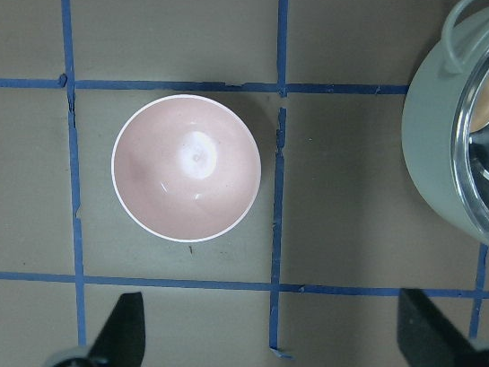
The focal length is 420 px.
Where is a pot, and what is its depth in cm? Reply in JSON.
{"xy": [463, 170], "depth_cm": 33.3}
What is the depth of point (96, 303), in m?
0.52
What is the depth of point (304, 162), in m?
0.47
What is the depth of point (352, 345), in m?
0.51
